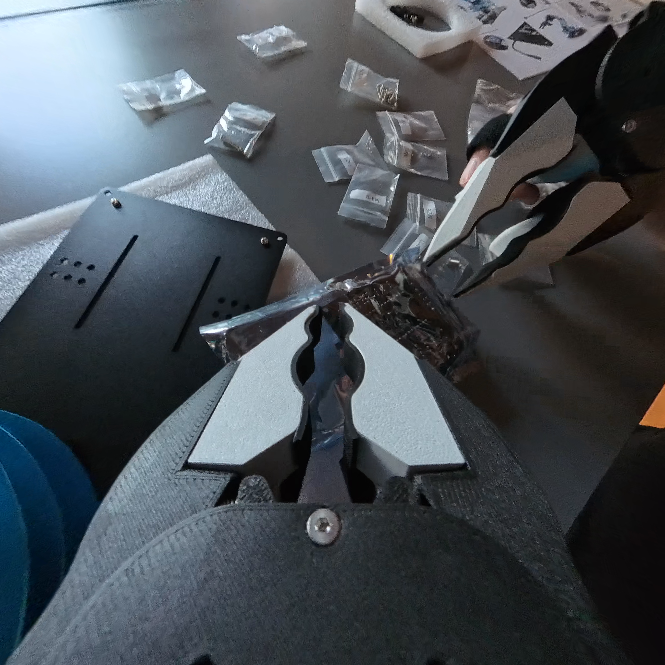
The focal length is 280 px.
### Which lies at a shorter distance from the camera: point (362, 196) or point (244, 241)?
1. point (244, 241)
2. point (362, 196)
1.

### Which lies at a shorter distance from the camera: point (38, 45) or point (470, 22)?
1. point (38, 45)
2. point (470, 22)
1.

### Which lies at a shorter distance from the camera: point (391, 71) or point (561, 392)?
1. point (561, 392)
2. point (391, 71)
1.

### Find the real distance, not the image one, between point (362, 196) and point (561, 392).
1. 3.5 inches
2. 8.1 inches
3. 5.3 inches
2.

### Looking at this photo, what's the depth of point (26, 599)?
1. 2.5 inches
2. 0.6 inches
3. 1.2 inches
1.

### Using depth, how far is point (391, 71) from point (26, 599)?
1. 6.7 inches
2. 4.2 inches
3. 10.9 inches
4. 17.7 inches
4.

